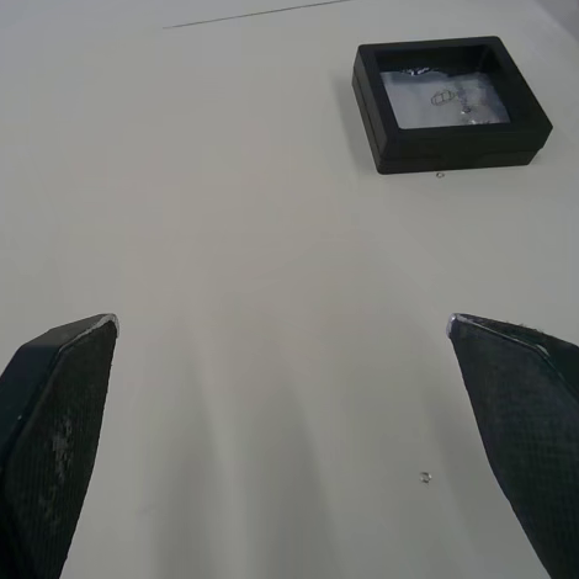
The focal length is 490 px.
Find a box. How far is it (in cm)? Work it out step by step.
Location: (445, 105)
Edges: (360, 110), (536, 99)
Size in the image = sqrt((536 - 360)**2 + (110 - 99)**2) = 176 px
Real size ~ 7.4 cm
Depth = focal length * real size / size in the image = 490 * 7.4 / 176 = 20.6 cm
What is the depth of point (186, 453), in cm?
14.8
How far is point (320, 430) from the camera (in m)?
0.149
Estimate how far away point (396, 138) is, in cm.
19.6
